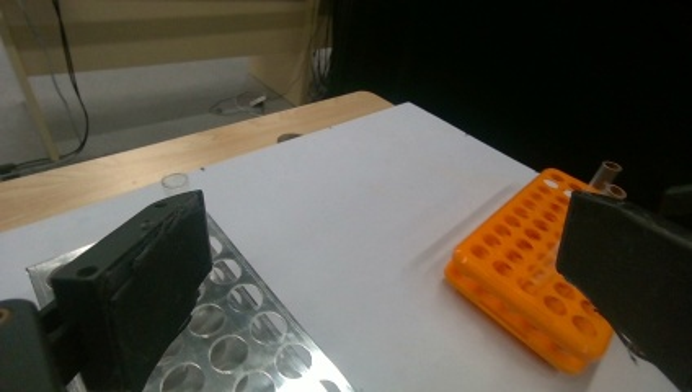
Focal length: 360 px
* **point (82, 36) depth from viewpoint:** 118.8 centimeters
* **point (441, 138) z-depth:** 55.8 centimeters
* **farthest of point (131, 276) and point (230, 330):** point (230, 330)
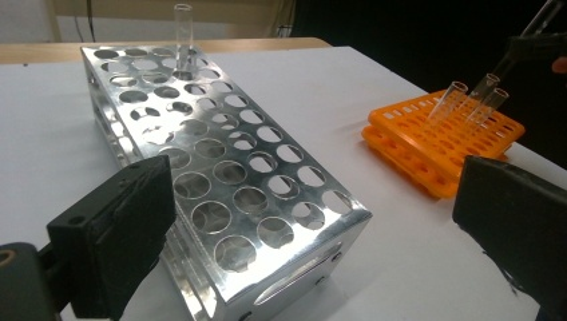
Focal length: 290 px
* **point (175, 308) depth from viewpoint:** 17.6 centimeters
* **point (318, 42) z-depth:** 71.6 centimeters
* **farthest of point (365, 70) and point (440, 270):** point (365, 70)
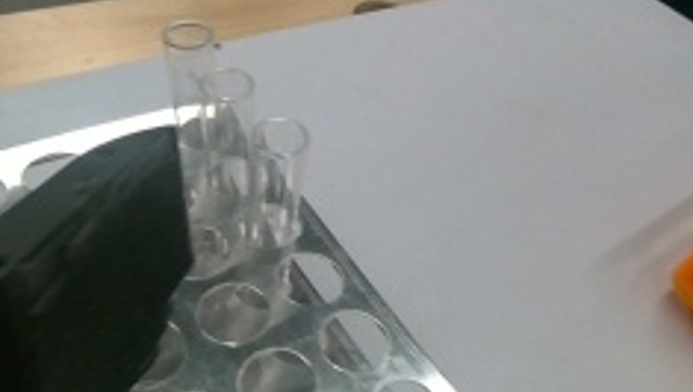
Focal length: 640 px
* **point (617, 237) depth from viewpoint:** 32.4 centimeters
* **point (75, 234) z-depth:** 7.0 centimeters
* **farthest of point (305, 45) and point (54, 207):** point (305, 45)
